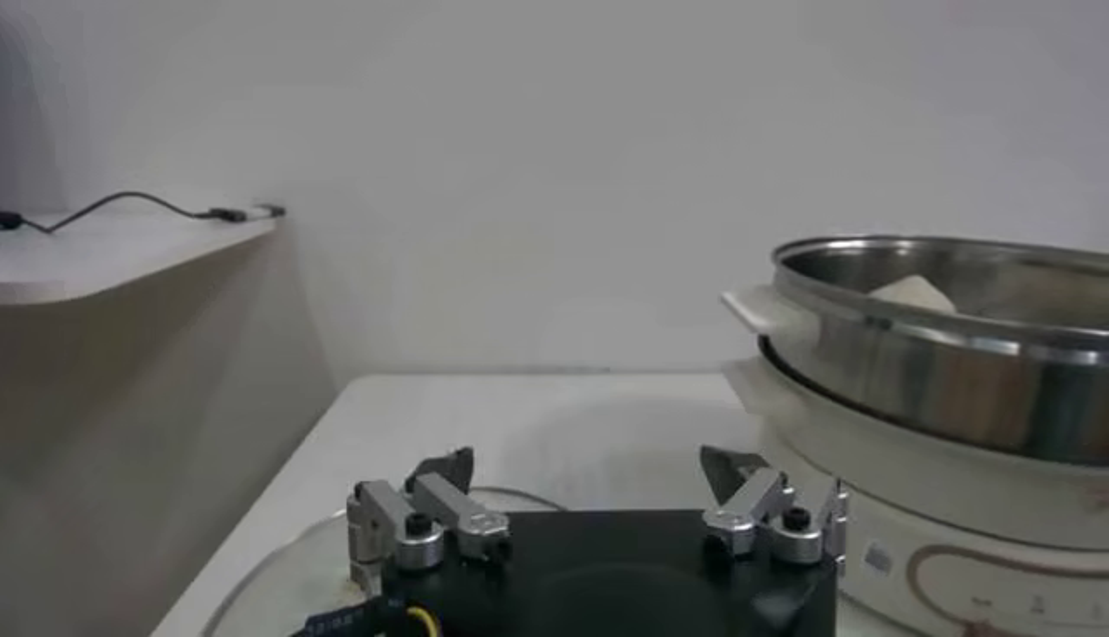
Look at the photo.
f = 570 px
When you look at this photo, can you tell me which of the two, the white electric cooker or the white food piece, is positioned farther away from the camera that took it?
The white food piece lies farther out.

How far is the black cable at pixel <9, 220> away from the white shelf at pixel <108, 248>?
0.184 metres

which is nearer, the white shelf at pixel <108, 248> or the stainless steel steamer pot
The stainless steel steamer pot, by the look of it.

